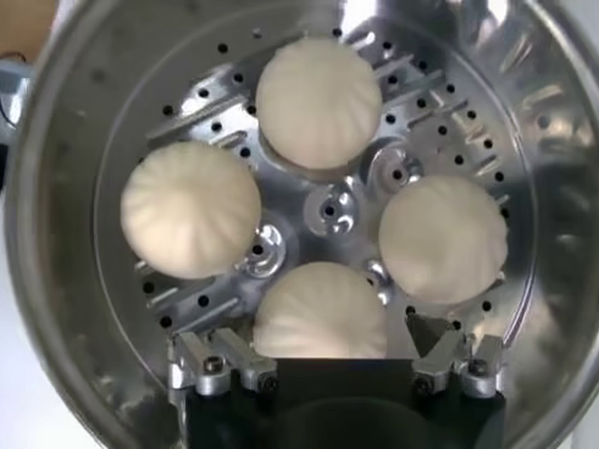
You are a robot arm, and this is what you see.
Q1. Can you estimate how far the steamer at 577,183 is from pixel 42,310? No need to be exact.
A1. Approximately 11 inches.

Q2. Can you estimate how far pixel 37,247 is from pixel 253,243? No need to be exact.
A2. Approximately 4 inches.

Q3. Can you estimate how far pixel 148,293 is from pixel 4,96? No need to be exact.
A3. Approximately 39 inches.

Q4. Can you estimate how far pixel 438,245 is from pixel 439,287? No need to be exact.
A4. Approximately 1 inch.

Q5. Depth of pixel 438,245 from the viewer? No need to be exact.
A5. Approximately 8 inches.

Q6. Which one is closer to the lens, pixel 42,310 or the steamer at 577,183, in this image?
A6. Pixel 42,310.

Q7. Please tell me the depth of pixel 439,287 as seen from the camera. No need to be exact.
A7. Approximately 9 inches.

